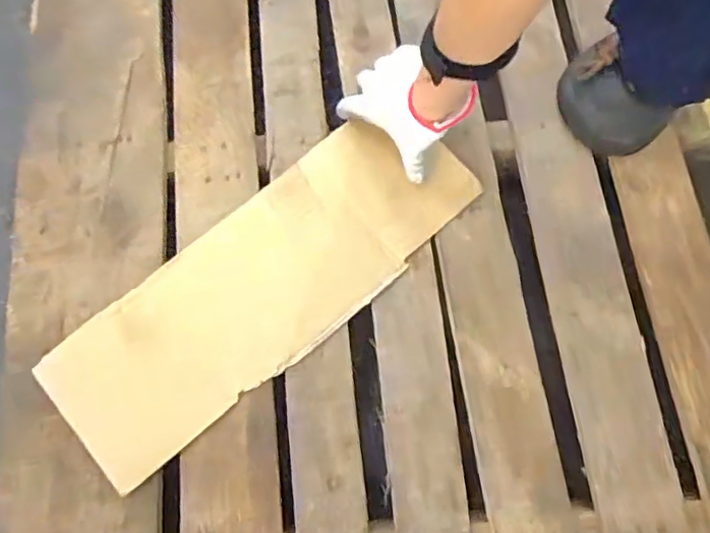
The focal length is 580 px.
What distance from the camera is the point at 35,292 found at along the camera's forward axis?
1.865 feet

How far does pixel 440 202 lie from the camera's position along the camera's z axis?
598 mm

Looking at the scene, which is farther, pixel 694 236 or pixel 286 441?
pixel 694 236

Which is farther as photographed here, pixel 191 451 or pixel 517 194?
pixel 517 194

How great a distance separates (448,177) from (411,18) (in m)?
0.22

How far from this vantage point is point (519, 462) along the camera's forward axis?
54.1 cm

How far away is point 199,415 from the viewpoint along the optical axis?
532 millimetres

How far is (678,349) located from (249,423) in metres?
0.43

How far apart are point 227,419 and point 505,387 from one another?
0.26 meters

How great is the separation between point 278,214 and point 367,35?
0.25 meters

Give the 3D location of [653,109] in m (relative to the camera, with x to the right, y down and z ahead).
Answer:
(0.287, -0.151, 0.561)

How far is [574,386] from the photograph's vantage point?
0.57m

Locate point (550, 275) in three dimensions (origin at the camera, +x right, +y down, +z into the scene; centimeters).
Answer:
(20.4, 0.9, 60.7)

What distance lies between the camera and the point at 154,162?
2.006 feet

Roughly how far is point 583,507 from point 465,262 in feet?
0.82

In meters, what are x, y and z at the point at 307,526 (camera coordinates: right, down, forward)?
(-0.042, 0.230, 0.516)

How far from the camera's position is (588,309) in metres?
0.59

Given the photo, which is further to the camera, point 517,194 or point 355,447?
point 517,194

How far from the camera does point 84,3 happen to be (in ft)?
2.15

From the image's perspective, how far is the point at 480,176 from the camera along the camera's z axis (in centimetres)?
61.7

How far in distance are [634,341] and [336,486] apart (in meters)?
0.33
